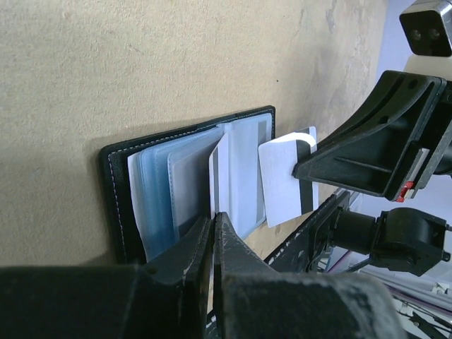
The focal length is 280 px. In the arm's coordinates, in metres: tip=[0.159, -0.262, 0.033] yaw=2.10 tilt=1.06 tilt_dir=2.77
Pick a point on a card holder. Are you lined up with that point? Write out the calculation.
Card holder: pixel (114, 162)
Going straight down, the gripper lands at: (180, 207)
Error right in the picture ≈ -0.045 m
Error up in the picture ≈ 0.037 m
Picture right, in the arm's axes = (cos(yaw), sin(yaw)) = (cos(2.10), sin(2.10)) = (-0.505, 0.863)
Picture up, in the arm's axes = (-sin(yaw), cos(yaw)) = (-0.863, -0.505)
Move = error right × picture right + error up × picture up = -0.045 × (-0.505, 0.863) + 0.037 × (-0.863, -0.505) = (-0.009, -0.058) m
Target = tip + move = (0.159, -0.262) + (-0.009, -0.058) = (0.150, -0.320) m
Length of the move = √((-0.009)² + (-0.058)²) = 0.059 m
Lined up (within 0.02 m)? 0.059 ≥ 0.02, so no
